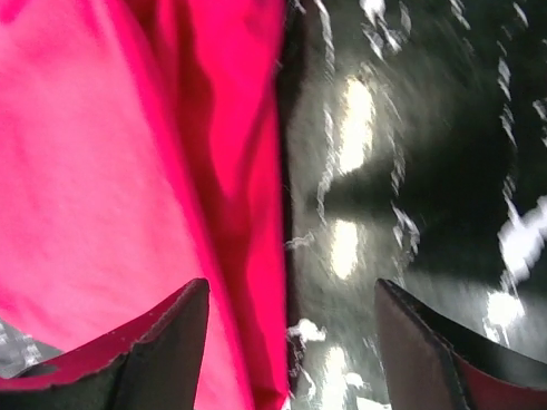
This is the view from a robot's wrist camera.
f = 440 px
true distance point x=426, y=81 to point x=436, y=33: 1.3 cm.
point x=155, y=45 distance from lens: 13.5 cm.
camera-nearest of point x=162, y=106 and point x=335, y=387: Point x=162, y=106.
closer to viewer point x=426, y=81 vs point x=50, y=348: Point x=426, y=81.
